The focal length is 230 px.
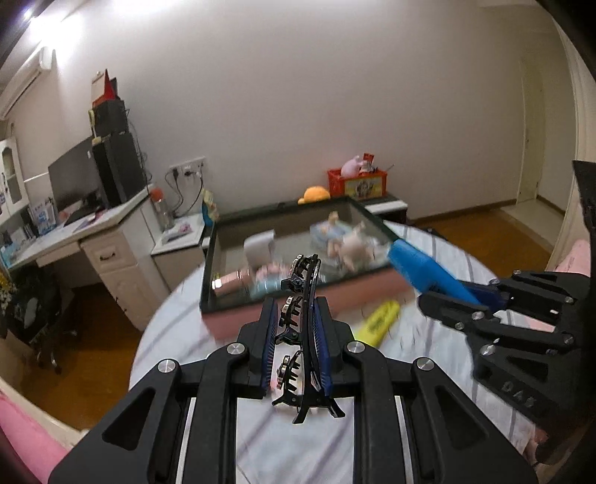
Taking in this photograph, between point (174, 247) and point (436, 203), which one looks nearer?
point (174, 247)

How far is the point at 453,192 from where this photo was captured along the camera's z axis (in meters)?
1.692

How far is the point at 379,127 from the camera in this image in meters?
1.324

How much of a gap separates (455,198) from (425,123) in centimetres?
81.4

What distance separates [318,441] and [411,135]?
1.786 meters

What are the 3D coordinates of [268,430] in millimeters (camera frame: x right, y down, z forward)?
(-22, 172, 160)

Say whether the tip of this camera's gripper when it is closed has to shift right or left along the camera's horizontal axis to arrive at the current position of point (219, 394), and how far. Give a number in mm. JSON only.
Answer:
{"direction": "left", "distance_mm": 20}

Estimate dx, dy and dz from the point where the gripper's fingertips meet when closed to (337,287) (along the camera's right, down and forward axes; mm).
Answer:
(53, 14, 127)

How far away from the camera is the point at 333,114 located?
124.5 cm

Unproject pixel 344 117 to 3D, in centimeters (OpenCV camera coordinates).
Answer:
(33.2, -80.5, 126.4)

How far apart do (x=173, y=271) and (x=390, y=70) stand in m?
1.879

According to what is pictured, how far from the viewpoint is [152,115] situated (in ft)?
3.377

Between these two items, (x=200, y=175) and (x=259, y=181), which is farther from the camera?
(x=259, y=181)

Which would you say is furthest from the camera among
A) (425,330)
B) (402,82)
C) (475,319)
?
(402,82)

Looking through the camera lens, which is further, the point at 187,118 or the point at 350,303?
the point at 187,118

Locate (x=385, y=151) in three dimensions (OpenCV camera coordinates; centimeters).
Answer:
(65.4, -65.3, 141.9)

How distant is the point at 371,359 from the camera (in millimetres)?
66

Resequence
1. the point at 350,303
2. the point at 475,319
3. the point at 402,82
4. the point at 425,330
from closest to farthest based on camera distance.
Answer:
1. the point at 475,319
2. the point at 425,330
3. the point at 350,303
4. the point at 402,82

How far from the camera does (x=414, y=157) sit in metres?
1.474

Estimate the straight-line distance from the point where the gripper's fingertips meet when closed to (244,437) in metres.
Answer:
0.152

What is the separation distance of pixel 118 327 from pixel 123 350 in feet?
0.798

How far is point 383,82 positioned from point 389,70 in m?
0.110

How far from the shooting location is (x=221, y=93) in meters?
1.063

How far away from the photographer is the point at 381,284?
273 mm

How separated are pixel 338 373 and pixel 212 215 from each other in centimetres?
130.8

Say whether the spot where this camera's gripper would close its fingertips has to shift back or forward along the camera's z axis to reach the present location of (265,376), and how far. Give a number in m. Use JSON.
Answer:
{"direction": "back", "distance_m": 0.064}

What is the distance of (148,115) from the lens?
101.8 centimetres
